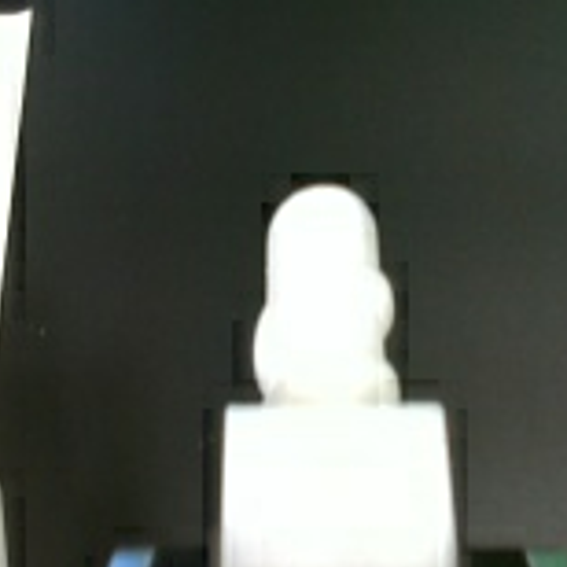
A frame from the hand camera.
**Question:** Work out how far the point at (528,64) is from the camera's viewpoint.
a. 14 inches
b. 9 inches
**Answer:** b. 9 inches

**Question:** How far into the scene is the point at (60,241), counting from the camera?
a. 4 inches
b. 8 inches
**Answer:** b. 8 inches

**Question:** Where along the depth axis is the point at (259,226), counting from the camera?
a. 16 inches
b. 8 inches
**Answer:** b. 8 inches

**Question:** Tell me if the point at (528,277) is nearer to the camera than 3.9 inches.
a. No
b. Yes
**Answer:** a. No

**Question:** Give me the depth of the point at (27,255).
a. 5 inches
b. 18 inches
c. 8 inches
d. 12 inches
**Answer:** c. 8 inches

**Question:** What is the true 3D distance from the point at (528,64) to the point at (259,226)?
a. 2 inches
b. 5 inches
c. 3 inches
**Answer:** b. 5 inches

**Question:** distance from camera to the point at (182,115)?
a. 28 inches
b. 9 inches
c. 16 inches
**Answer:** b. 9 inches

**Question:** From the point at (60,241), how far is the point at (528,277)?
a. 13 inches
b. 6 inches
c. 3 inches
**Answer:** b. 6 inches

